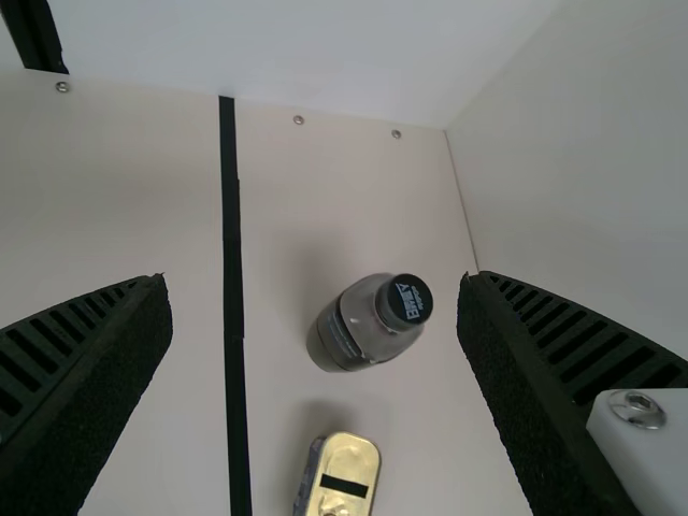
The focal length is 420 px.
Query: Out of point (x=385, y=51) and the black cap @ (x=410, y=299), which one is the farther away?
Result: point (x=385, y=51)
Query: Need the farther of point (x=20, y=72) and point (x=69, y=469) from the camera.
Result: point (x=20, y=72)
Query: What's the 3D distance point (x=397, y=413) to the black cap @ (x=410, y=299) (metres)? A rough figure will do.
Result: 0.19 m
